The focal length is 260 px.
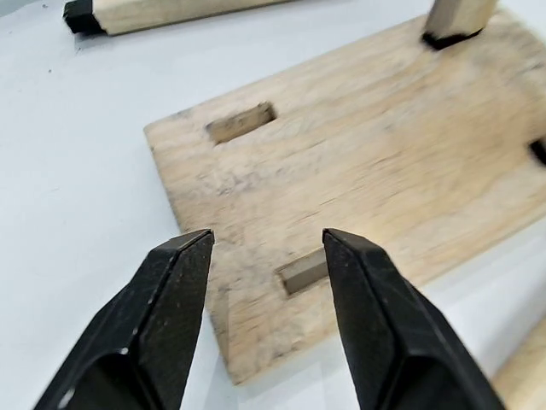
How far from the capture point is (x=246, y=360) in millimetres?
102

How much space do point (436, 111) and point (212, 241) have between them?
0.14m

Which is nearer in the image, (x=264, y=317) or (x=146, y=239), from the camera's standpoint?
(x=264, y=317)

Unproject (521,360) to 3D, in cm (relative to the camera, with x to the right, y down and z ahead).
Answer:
(10.1, 5.6, 10.2)

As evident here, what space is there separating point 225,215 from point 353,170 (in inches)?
2.67

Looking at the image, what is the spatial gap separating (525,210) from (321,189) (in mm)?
92

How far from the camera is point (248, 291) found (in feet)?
0.37

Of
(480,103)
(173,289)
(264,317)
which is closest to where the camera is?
(173,289)

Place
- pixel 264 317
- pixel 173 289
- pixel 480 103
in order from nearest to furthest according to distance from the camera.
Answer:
pixel 173 289
pixel 264 317
pixel 480 103

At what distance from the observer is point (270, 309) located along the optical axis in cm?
10.8

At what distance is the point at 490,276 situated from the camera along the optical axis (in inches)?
4.92

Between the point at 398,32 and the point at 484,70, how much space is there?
0.05m

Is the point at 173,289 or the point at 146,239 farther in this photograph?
the point at 146,239

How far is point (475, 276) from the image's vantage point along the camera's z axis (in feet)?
0.41

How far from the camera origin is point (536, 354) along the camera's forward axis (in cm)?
10.0

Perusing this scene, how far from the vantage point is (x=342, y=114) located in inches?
5.63

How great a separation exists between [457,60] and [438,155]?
0.225ft

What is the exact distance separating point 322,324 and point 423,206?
7.2 centimetres

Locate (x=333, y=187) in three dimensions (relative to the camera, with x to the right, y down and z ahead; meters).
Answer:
(0.031, -0.017, 0.127)

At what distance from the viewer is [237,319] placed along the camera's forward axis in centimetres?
10.8

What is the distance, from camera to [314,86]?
0.15m

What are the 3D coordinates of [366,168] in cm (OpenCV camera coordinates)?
(4.8, -2.6, 13.0)
